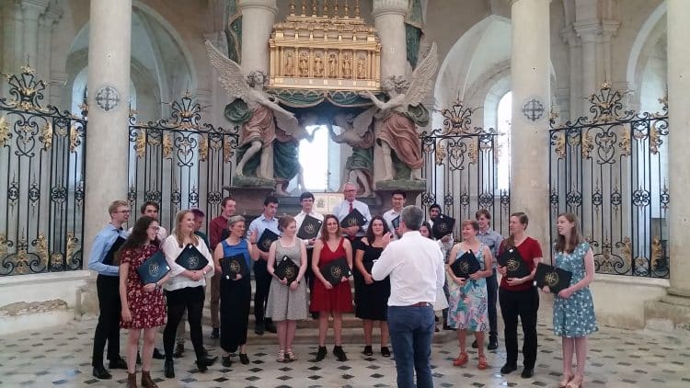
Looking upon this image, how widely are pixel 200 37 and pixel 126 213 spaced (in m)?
13.0

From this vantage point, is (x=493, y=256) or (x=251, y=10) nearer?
(x=493, y=256)

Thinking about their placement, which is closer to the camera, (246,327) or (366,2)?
(246,327)

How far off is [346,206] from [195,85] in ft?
36.4

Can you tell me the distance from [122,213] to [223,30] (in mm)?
12437

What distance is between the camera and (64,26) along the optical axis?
15.6m

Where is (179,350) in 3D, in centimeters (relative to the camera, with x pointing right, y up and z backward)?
(-187, -178, -680)

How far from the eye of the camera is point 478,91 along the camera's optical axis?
22.7 m

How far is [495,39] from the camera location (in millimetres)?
21172

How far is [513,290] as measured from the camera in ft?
19.5

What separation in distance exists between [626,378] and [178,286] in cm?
458

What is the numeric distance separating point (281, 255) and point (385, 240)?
114cm

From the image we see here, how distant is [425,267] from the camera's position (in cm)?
445

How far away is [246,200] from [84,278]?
2830mm

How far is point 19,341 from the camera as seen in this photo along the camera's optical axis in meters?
7.62

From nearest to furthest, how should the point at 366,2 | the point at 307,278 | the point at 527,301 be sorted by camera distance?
the point at 527,301 → the point at 307,278 → the point at 366,2

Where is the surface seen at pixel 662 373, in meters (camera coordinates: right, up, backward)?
(3.34, -1.89, -6.30)

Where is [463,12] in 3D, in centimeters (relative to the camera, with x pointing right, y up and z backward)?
(368, 566, -1869)

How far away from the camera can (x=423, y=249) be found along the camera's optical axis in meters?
4.46

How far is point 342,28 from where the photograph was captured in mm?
10891

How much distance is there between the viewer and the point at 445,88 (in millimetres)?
22031

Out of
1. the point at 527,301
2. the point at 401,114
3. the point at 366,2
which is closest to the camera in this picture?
the point at 527,301

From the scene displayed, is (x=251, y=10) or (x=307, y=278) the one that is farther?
(x=251, y=10)
